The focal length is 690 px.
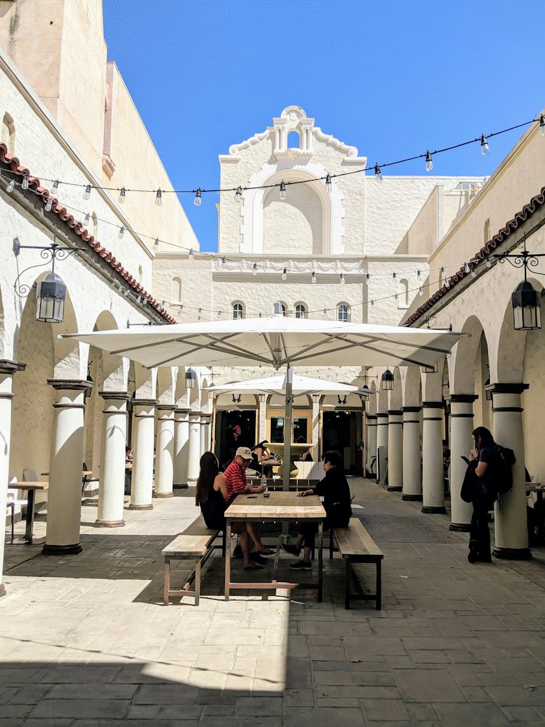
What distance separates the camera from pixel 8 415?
25.7 feet

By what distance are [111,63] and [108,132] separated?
97.5 inches

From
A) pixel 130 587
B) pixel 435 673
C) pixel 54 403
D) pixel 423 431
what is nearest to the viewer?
pixel 435 673

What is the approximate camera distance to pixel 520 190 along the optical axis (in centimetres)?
1268

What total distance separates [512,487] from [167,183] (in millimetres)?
23558

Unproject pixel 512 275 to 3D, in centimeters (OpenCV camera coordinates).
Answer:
(340, -125, 968)

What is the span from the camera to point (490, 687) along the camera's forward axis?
518 cm

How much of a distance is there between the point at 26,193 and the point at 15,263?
0.88 m

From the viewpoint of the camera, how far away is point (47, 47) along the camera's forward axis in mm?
16797

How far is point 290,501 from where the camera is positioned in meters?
9.19

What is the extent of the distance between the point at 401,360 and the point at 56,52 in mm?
12140

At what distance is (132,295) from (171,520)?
15.6ft

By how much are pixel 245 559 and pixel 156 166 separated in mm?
21528

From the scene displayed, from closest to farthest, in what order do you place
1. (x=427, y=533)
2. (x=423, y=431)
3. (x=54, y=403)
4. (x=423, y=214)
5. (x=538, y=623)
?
(x=538, y=623), (x=54, y=403), (x=427, y=533), (x=423, y=431), (x=423, y=214)

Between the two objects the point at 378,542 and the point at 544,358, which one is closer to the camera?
the point at 378,542

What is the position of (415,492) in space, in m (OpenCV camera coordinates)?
(3.95, 3.57, 18.97)

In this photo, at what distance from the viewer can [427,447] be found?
618 inches

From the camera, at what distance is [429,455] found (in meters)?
15.7

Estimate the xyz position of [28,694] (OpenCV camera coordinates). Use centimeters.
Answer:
(-174, 236, 494)

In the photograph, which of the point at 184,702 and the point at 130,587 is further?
the point at 130,587

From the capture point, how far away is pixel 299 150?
33292 mm

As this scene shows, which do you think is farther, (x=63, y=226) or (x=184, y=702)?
(x=63, y=226)

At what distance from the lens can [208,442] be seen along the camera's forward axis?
28242 millimetres
